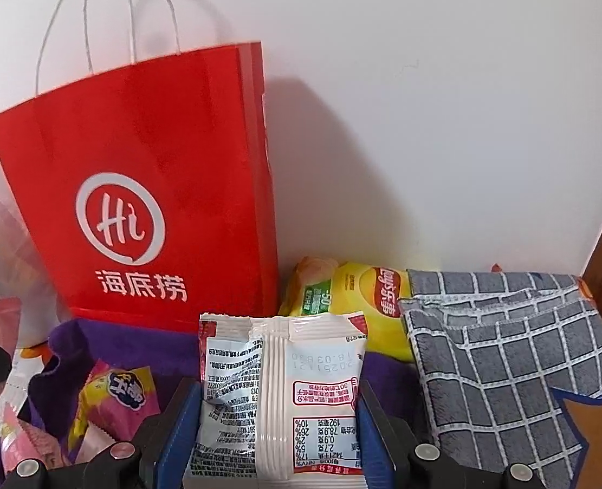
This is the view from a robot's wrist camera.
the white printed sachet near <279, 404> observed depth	95 mm.
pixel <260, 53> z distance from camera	232 mm.
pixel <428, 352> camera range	241 mm.
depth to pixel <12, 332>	123 mm.
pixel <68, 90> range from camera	170 mm.
